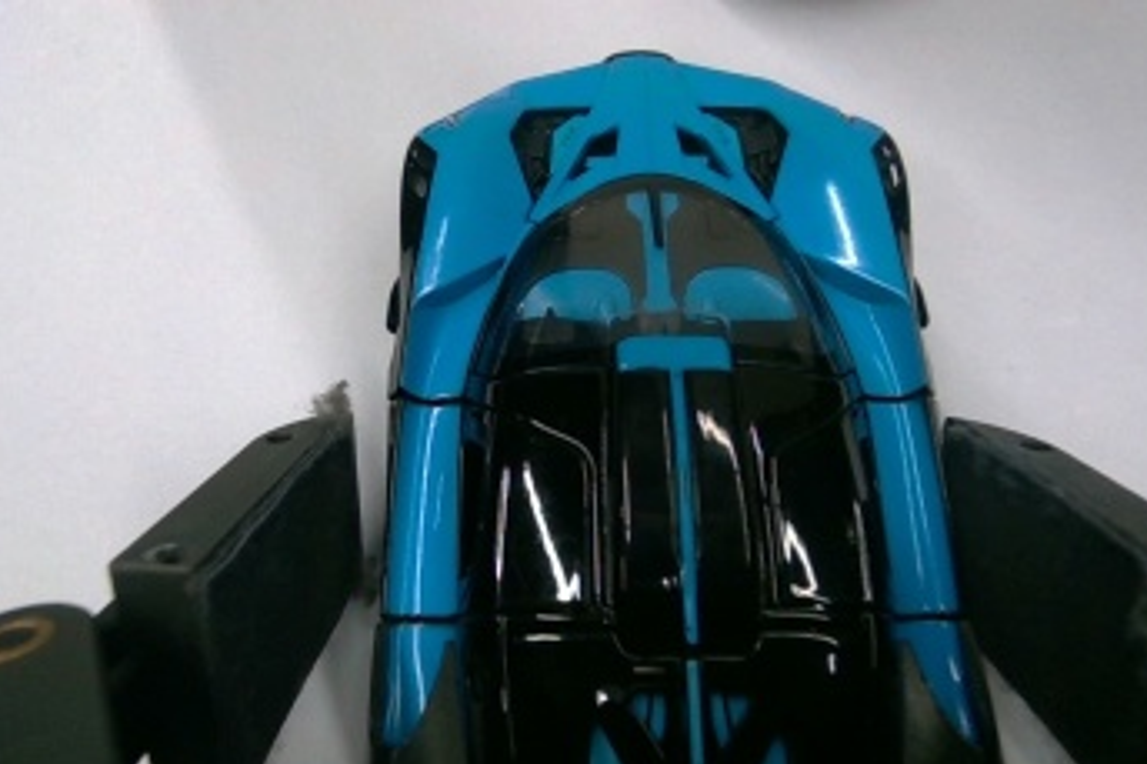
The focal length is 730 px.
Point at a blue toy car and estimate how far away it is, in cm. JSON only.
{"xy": [675, 625], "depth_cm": 6.9}
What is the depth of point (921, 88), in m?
0.132
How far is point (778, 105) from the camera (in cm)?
9.0
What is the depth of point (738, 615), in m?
0.069
